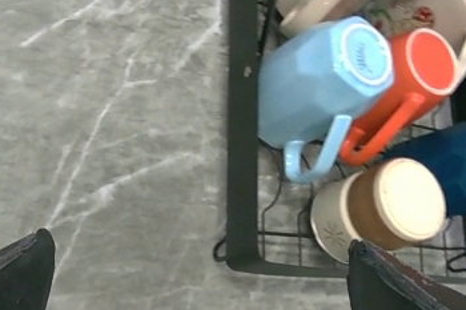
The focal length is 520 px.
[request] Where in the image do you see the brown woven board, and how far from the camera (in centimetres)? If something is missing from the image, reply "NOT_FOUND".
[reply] NOT_FOUND
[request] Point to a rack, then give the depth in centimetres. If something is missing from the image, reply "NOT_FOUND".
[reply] (242, 64), 42.6 centimeters
